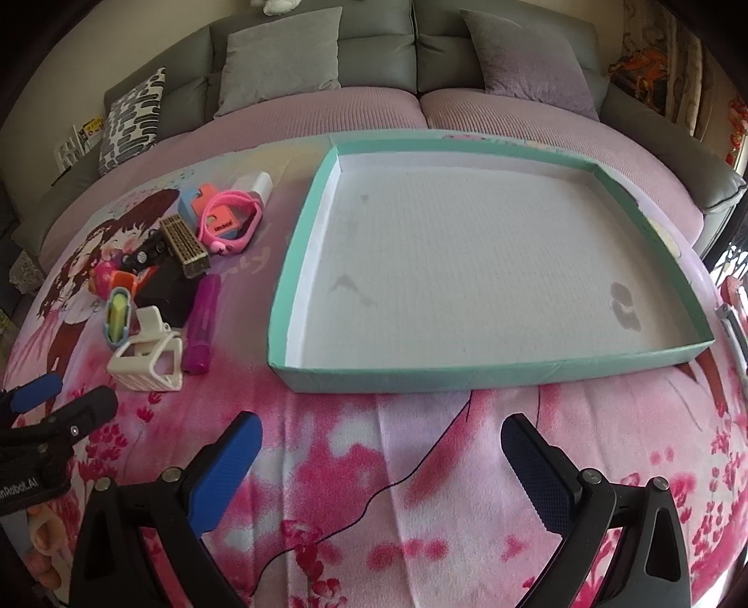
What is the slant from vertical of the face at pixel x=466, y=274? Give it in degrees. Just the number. 88
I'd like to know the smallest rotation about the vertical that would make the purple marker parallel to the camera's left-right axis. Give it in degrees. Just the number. 80
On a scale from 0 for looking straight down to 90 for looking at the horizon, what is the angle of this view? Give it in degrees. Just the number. 39
